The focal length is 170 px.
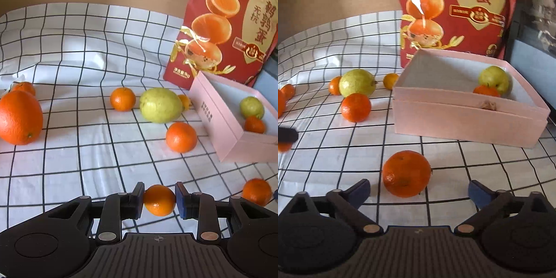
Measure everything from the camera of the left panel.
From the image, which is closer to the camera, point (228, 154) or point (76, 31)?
point (228, 154)

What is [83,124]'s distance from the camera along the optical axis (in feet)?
0.822

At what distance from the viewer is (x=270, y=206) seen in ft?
0.661

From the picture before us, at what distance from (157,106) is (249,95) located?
297 mm

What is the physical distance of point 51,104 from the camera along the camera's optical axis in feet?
0.884

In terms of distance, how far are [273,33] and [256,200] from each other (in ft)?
1.327

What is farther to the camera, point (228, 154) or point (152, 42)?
point (152, 42)

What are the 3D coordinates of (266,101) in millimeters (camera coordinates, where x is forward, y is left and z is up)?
(345, -315, 97)

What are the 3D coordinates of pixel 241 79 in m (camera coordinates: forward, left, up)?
(0.361, -0.249, 0.152)

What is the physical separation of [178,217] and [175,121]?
0.562ft

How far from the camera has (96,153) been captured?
0.719 feet

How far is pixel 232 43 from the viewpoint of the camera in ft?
0.995

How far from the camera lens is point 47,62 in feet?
0.924

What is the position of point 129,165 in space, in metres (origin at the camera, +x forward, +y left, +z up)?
(0.217, 0.012, -0.033)

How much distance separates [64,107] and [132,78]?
16.5 centimetres

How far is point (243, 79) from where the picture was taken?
14.27 inches

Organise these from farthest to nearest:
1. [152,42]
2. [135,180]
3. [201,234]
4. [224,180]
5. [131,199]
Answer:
[152,42] → [224,180] → [135,180] → [131,199] → [201,234]

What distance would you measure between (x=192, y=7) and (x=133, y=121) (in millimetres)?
273

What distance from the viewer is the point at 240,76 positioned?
0.355 m

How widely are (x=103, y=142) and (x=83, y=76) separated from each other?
154 millimetres

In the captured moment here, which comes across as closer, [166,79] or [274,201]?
[274,201]

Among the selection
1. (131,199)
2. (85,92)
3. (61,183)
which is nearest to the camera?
(131,199)

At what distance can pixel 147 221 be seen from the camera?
0.168m
